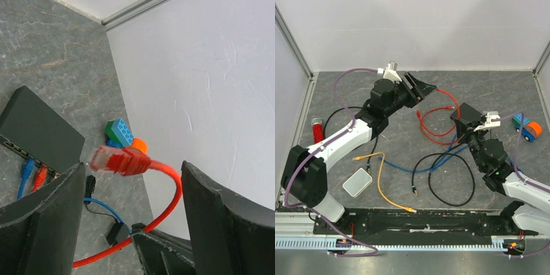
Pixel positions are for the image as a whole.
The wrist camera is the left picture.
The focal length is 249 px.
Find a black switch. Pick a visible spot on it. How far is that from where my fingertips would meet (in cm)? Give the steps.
Where the fingertips would meet: at (133, 169), depth ≈ 14.9 cm
Black switch: at (39, 129), depth ≈ 41.4 cm
Forward = object depth - fingertip depth = 41.4 - 14.9 = 26.5 cm
Right of the fingertips ≈ -16.1 cm
Down from the fingertips ≈ -3.4 cm
Distance = √(forward² + right² + down²) = √(26.5² + (-16.1)² + (-3.4)²) = 31.2 cm
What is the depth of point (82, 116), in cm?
56.0
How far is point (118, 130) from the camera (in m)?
0.58
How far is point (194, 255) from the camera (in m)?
0.11
